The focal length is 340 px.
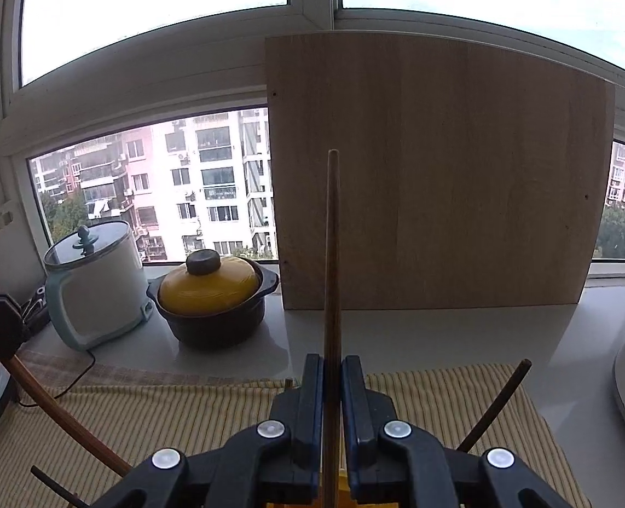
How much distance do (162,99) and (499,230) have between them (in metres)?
0.547

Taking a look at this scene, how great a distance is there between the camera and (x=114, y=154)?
55.0cm

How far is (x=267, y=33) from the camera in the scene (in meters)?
0.392

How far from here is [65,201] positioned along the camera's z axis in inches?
23.51

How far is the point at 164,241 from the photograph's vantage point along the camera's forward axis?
2.060 ft

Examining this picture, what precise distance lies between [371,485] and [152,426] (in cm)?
36.5

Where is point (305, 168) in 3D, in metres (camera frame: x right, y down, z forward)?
(-0.010, -0.116, 0.446)

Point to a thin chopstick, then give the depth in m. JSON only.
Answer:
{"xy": [331, 278], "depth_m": 0.144}

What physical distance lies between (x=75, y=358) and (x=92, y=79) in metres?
0.462

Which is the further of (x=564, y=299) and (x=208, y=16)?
(x=564, y=299)

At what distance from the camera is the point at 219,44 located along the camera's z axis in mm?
399

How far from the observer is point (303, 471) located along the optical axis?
6.6 centimetres

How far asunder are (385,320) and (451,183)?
0.741 feet

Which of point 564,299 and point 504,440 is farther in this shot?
point 564,299

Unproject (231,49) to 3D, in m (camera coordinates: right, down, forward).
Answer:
(-0.116, -0.289, 0.402)

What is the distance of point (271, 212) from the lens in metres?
0.587

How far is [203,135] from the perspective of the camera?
530 millimetres

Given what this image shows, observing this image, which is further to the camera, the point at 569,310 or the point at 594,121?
the point at 569,310
